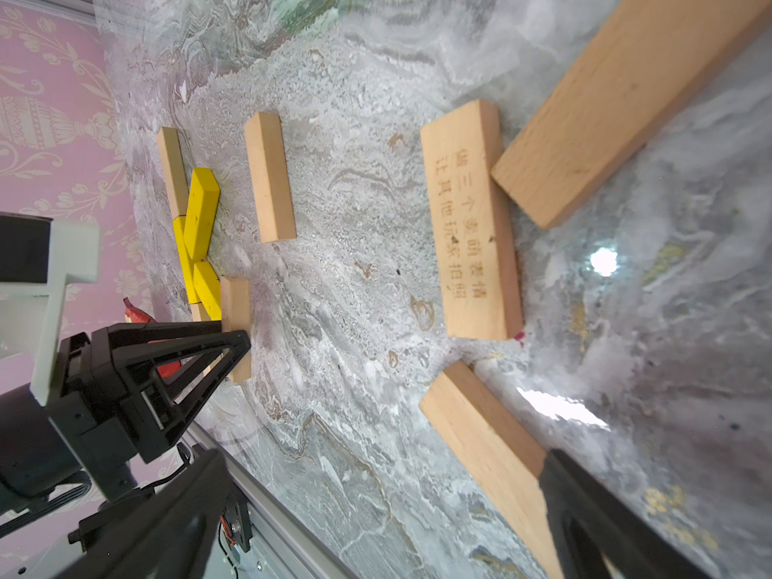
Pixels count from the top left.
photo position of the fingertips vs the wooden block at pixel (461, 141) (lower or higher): lower
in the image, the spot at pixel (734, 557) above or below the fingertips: below
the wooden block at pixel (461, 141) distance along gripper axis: 0.057 m
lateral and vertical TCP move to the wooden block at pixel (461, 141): 0.027 m to the right; 0.079 m up
